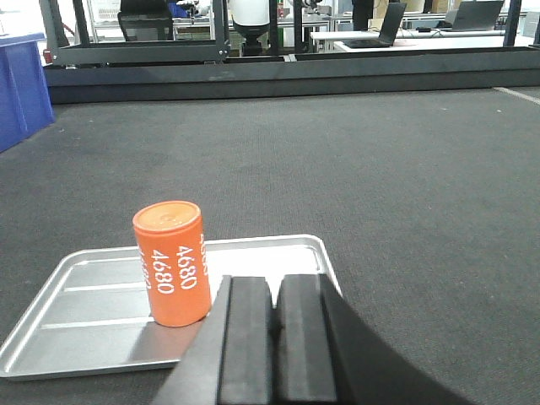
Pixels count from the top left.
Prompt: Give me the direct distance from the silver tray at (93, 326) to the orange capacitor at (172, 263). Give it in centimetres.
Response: It's about 8.5 cm.

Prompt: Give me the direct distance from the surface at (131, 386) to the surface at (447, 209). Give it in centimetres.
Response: It's about 35.7 cm.

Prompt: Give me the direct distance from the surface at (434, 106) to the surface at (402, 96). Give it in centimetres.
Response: It's about 10.8 cm.

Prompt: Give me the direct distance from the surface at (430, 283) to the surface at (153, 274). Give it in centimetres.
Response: It's about 21.9 cm.

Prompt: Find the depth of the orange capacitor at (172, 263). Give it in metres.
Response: I'd estimate 0.289 m.

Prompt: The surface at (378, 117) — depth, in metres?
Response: The surface at (378, 117) sits about 0.807 m away.

